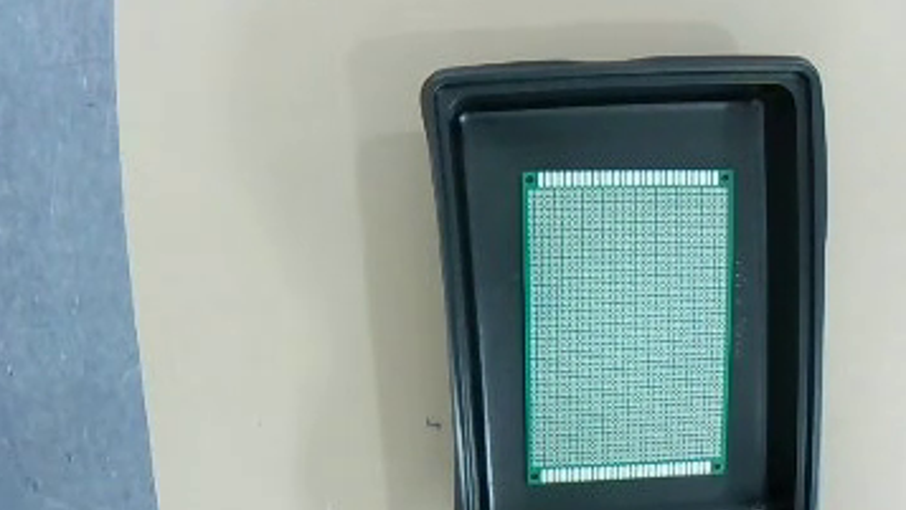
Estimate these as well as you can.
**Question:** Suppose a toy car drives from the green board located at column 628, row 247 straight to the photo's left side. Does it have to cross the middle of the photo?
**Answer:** yes

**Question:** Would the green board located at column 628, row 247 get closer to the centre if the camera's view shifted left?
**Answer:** no

